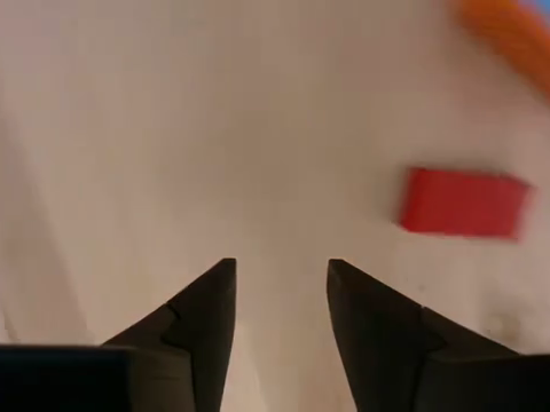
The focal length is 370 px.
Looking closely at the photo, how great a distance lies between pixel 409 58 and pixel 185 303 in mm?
177

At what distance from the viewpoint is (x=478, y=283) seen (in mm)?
230

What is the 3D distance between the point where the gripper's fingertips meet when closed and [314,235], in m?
0.106

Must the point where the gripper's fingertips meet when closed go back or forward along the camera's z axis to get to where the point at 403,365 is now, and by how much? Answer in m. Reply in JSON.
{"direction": "back", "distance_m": 0.045}

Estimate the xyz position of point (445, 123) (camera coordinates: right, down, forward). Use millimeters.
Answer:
(90, -44, 205)

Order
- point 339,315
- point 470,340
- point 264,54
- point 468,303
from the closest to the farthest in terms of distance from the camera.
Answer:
point 470,340 < point 339,315 < point 264,54 < point 468,303

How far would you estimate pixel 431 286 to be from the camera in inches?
8.97

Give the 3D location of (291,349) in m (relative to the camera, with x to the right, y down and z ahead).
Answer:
(0.010, 0.089, 0.230)

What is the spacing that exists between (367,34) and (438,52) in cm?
3.8

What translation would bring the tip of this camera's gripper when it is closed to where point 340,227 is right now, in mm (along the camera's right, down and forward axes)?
(35, -8, 104)

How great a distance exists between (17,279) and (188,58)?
16.0cm

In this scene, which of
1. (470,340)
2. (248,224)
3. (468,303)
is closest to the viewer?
(470,340)

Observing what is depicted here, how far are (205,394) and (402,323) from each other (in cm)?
3.8

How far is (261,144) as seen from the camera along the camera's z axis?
0.652 ft

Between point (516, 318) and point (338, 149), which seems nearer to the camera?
point (338, 149)

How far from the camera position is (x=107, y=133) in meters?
0.190

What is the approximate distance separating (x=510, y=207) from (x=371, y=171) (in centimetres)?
8.1

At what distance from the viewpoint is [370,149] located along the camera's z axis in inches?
8.06

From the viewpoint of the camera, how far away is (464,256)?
0.738 ft

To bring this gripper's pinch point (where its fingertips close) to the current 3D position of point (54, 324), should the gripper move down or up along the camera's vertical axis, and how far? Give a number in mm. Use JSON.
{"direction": "down", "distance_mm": 52}

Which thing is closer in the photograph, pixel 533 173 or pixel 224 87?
pixel 224 87

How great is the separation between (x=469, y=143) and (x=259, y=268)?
13.4 cm

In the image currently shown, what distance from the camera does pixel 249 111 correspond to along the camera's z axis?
0.194 metres

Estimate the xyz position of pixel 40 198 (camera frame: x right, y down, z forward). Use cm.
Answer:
(-13.0, -0.4, 19.4)

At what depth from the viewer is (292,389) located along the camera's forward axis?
0.780 ft

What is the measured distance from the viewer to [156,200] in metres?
0.201

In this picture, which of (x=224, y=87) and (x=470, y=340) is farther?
(x=224, y=87)
